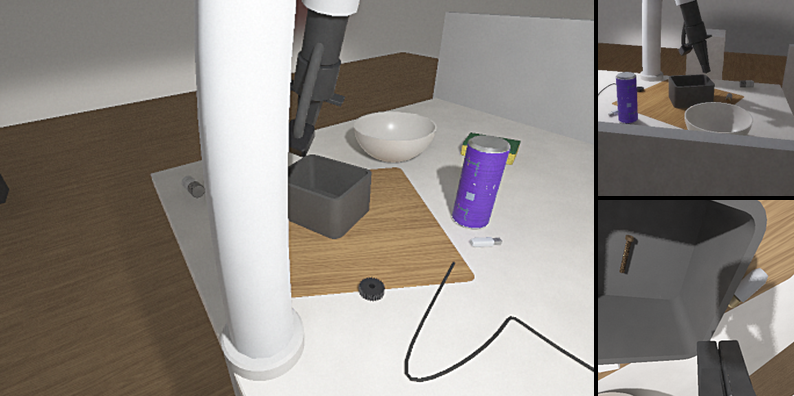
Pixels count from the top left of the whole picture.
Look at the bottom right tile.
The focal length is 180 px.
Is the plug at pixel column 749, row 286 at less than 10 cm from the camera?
No
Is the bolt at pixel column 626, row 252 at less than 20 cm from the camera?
Yes
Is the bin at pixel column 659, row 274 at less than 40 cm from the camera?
Yes
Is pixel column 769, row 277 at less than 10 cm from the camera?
No
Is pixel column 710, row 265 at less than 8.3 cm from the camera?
No
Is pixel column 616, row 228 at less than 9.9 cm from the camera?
No
